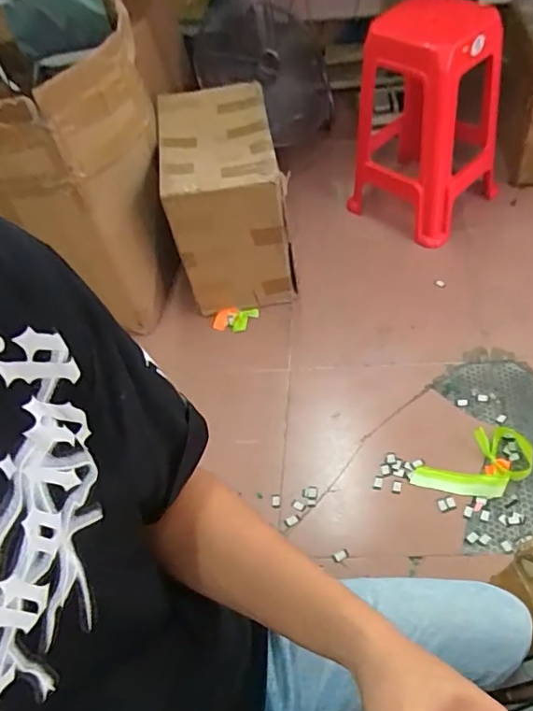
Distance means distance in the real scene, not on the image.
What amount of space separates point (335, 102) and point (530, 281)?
1.268m

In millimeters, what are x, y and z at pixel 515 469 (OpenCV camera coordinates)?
(626, 282, 1218)

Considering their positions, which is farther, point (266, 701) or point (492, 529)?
point (492, 529)

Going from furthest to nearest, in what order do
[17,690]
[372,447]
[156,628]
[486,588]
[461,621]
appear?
1. [372,447]
2. [486,588]
3. [461,621]
4. [156,628]
5. [17,690]

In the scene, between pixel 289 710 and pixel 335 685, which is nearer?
pixel 289 710

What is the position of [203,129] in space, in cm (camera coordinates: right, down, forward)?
(-16.1, -61.2, 169.7)

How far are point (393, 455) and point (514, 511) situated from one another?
0.332 m

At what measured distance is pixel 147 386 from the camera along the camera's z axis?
15.63 inches

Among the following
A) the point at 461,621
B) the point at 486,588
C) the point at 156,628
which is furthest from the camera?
the point at 486,588

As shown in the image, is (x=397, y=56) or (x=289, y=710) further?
(x=397, y=56)

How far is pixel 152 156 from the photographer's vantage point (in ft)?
5.471

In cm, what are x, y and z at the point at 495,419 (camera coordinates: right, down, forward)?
(62.1, 17.3, 134.9)

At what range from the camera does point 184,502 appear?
0.432m

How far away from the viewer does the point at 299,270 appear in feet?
5.888

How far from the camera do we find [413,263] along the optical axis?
1794 mm

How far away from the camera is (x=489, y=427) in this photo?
4.342 ft

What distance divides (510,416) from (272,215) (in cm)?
85.5

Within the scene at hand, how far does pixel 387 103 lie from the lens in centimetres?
243.8

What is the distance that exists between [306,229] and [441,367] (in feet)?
2.336

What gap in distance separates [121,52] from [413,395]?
107.5 cm

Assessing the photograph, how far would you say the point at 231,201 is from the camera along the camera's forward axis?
155.2 centimetres

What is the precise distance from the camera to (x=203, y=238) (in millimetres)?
1591

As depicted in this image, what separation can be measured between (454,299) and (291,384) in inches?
23.10
